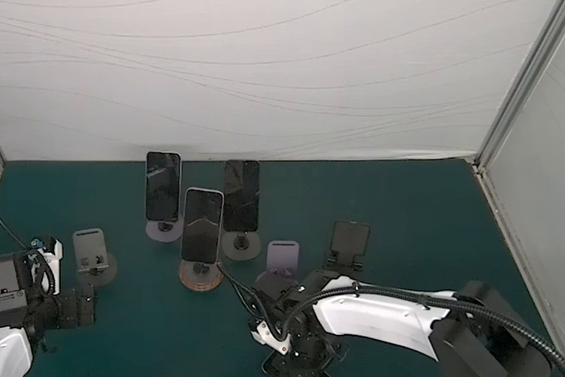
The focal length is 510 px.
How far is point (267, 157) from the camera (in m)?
1.270
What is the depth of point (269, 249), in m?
0.956
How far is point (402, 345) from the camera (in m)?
0.573
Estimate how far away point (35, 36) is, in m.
1.012
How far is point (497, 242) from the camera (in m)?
1.121
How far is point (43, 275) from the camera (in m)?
0.761
